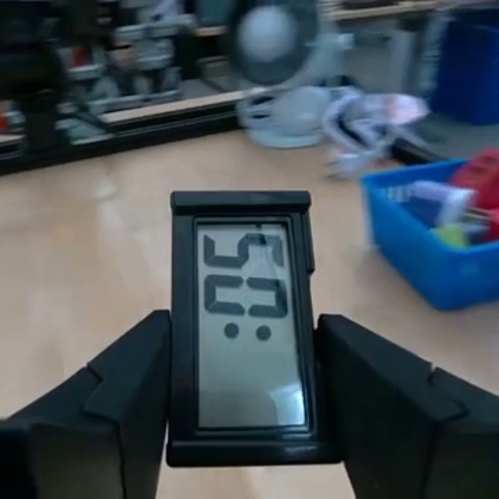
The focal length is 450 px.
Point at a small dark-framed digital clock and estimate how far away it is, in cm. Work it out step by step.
Location: (247, 422)
Edge pixels: (252, 191), (252, 465)
Size in pixels = 465 - 191 = 274 px
Physical size ≈ 6.4 cm
Depth = focal length × physical size / size in pixels = 450 × 6.4 / 274 = 10.5 cm
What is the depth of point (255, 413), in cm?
9.8
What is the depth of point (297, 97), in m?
0.516
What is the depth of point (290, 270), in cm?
11.0
